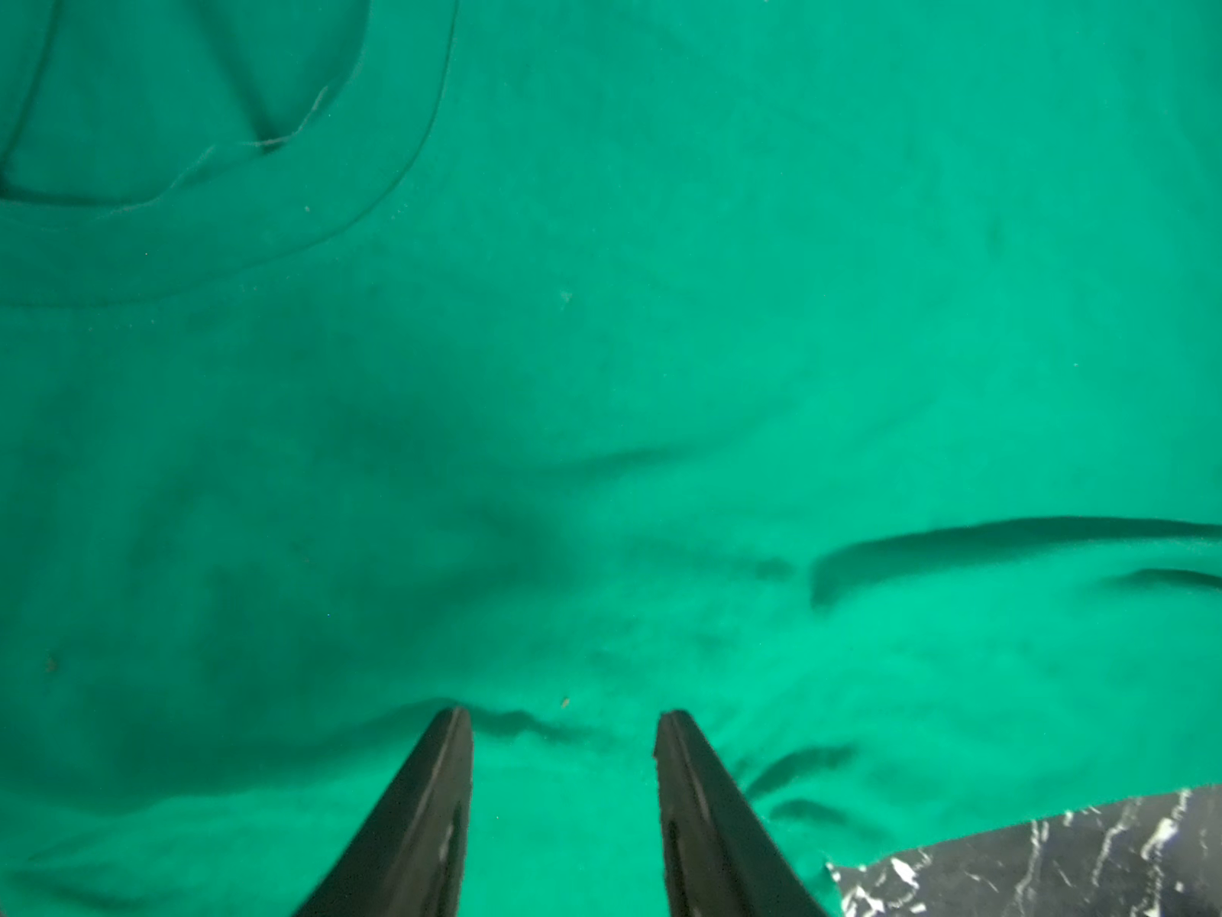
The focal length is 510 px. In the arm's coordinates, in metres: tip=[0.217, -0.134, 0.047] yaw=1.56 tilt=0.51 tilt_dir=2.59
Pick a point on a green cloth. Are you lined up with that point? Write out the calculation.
Green cloth: pixel (577, 367)
Where the gripper would land: (527, 650)
Offset right in the picture ≈ 0.012 m
Offset up in the picture ≈ 0.068 m
Picture right, in the arm's axes = (cos(yaw), sin(yaw)) = (cos(1.56), sin(1.56)) = (0.011, 1.000)
Picture up, in the arm's axes = (-sin(yaw), cos(yaw)) = (-1.000, 0.011)
Move = offset right * picture right + offset up * picture up = 0.012 * (0.011, 1.000) + 0.068 * (-1.000, 0.011) = (-0.068, 0.013) m
New position = tip + move = (0.217, -0.134) + (-0.068, 0.013) = (0.149, -0.121) m
Length of the move = sqrt((-0.068)^2 + 0.013^2) = 0.069 m
Lined up (within 0.02 m)? 0.069 >= 0.02, so no
